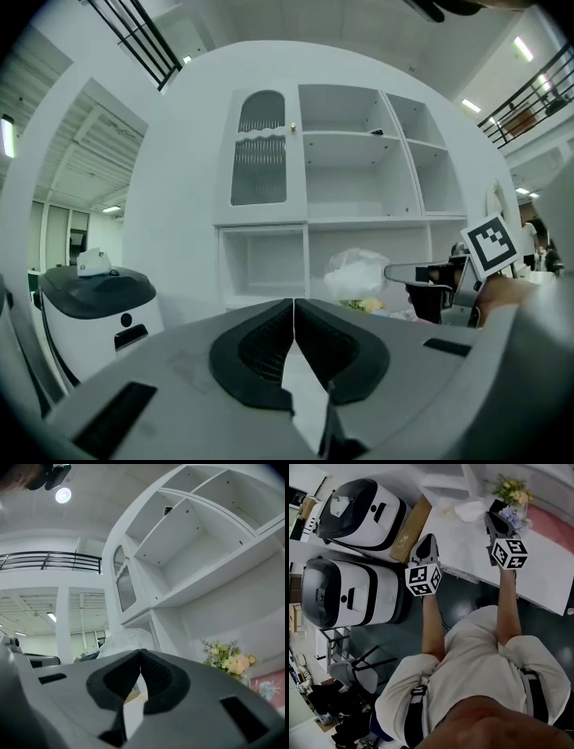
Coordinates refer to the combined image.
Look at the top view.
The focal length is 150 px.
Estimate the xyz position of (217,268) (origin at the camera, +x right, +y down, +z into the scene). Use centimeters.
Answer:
(-22.0, 12.3, 43.0)

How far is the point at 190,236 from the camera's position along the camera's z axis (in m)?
0.705

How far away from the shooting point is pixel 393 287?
1.929 ft

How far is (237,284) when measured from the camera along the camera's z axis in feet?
1.720

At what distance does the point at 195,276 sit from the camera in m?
0.683

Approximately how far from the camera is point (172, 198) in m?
0.743

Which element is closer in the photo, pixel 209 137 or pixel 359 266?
pixel 359 266

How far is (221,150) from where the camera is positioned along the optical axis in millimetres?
462

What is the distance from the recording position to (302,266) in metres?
0.630

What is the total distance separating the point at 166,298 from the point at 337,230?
3.357ft

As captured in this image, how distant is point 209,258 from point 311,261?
0.502 m

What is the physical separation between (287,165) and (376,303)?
0.552 m

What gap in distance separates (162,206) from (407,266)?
3.717 ft

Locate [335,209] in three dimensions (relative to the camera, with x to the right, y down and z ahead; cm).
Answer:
(23.1, -9.5, 65.7)

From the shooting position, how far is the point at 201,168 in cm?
73.6

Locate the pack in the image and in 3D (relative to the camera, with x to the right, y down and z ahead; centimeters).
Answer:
[360,272], at (12.1, 7.1, 22.0)

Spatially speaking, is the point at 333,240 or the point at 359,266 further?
the point at 333,240

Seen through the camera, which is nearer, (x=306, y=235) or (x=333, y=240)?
(x=306, y=235)
